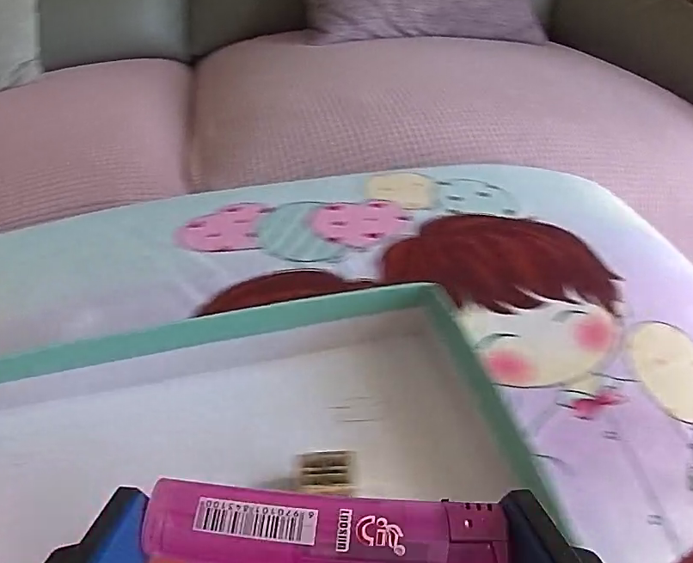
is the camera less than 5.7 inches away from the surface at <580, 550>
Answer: Yes
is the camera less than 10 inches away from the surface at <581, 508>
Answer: Yes
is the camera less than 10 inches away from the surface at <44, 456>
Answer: Yes
